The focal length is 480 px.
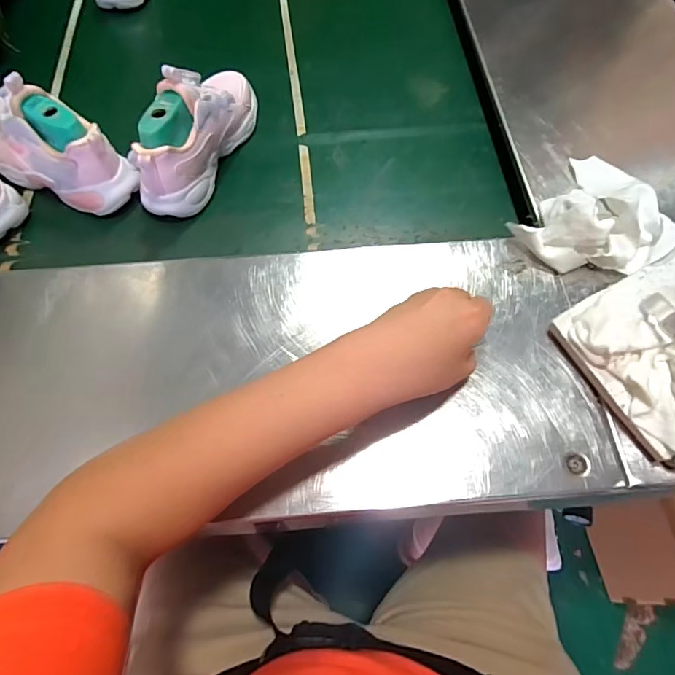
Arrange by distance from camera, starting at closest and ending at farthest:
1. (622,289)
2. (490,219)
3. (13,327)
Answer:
(622,289) < (13,327) < (490,219)

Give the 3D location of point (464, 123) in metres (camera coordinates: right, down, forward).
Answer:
(0.158, -0.266, 0.567)

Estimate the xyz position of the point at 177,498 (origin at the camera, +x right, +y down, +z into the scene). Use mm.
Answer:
(-91, 91, 282)

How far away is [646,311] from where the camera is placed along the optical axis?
381 mm

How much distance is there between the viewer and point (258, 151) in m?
0.57

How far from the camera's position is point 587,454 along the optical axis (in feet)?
1.21

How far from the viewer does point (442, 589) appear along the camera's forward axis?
54.8cm

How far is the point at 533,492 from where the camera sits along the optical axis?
1.203 ft

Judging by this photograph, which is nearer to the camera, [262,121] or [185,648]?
[185,648]

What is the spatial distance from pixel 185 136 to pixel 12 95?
166 mm

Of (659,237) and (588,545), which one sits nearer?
(659,237)

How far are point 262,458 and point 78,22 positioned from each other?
0.73 m

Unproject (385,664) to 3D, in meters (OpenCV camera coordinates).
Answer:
(0.039, 0.255, 0.395)

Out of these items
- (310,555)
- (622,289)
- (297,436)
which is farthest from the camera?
(310,555)

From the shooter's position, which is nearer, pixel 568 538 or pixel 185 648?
pixel 185 648

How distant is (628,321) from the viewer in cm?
37.3

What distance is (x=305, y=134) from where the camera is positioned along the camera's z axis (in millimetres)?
574

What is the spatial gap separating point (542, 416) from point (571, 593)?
0.83m

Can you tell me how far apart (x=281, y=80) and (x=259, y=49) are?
0.10 m

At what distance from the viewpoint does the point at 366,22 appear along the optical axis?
66.8 cm

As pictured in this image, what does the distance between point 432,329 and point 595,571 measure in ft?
3.16

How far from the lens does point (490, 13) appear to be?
1.03m

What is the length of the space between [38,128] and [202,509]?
0.41 m
